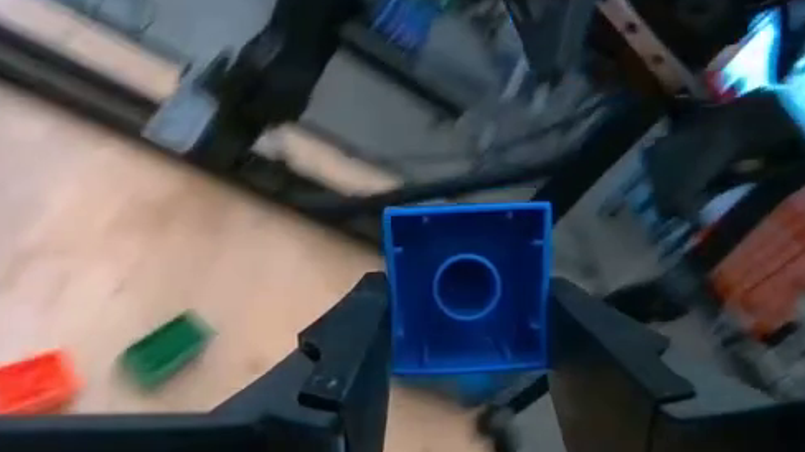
<question>Width of the small blue block please. (in inches) A rough figure will do.</question>
<answer>My estimate is 1 inch.</answer>
